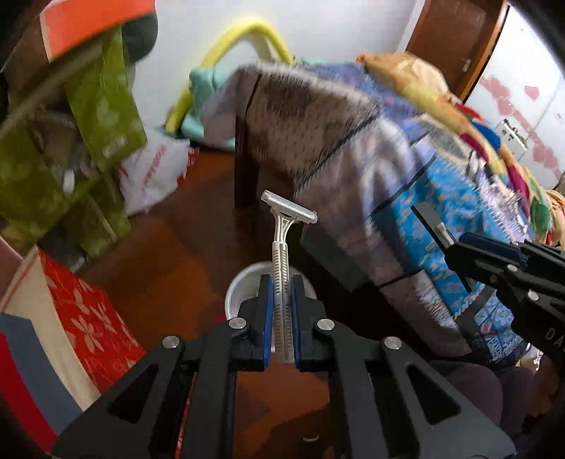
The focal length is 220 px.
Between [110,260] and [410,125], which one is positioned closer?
[410,125]

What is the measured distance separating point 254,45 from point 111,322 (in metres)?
1.25

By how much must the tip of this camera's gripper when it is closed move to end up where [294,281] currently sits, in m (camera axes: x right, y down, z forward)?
(0.006, -0.007, -0.020)

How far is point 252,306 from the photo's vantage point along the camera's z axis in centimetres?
9.3

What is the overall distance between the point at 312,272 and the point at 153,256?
0.50 metres

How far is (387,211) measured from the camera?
29.3cm

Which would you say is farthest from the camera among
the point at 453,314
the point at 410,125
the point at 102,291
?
the point at 102,291

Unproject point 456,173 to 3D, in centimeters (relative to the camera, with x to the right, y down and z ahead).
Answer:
(32.6, -10.1, 30.0)

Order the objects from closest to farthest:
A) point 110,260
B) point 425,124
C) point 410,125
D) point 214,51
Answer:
point 410,125
point 425,124
point 110,260
point 214,51

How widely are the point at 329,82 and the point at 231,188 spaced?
21.89 inches

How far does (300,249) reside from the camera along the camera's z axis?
0.69 metres

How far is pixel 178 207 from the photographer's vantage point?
27.48 inches

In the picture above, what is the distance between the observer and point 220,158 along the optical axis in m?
0.85

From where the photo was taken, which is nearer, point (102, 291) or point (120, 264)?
point (102, 291)

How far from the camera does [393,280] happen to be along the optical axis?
1.050 feet

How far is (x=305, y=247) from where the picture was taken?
2.262 feet

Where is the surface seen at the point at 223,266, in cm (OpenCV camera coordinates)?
(-17.6, 11.6, 62.5)

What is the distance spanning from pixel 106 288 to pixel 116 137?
47.0 cm

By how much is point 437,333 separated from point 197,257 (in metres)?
0.65

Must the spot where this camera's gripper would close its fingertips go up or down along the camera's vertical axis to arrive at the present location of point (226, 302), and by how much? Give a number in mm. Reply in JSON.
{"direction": "down", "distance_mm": 110}

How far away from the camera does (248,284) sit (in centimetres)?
47.7

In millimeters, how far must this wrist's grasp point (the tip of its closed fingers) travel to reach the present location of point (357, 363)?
79

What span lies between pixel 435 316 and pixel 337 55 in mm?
1827

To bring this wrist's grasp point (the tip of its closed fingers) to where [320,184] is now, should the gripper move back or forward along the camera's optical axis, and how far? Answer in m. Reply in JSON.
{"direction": "forward", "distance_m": 0.188}

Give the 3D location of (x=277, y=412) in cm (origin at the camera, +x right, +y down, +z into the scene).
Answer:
(-1.5, 49.8, 42.8)

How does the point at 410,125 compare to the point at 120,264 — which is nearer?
the point at 410,125

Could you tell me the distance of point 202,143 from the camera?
82.1 centimetres
